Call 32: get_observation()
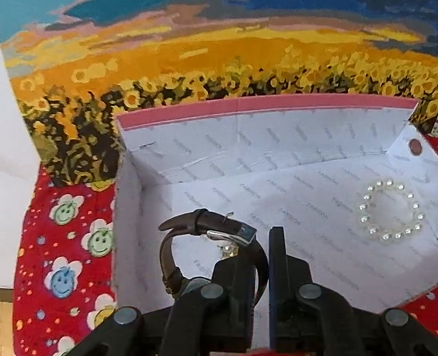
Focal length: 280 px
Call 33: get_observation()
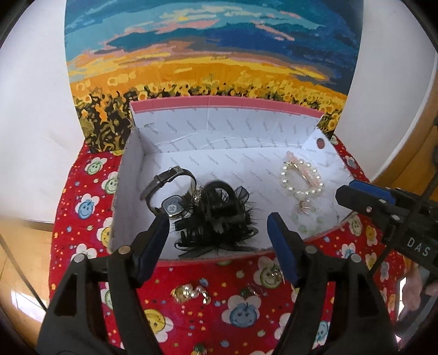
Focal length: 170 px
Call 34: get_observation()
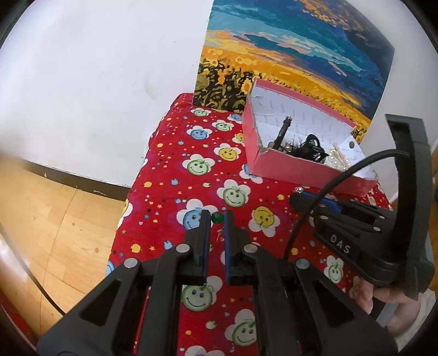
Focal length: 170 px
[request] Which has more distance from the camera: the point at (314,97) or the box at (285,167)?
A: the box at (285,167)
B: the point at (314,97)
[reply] B: the point at (314,97)
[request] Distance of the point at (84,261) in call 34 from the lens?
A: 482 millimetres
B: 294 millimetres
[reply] A: 482 millimetres
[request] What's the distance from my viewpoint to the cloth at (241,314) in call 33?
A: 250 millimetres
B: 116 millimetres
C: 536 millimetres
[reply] B: 116 millimetres
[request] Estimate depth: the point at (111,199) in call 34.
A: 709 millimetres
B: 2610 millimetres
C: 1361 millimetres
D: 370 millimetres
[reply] A: 709 millimetres
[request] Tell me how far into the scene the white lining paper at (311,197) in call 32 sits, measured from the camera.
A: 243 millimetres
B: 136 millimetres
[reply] A: 243 millimetres
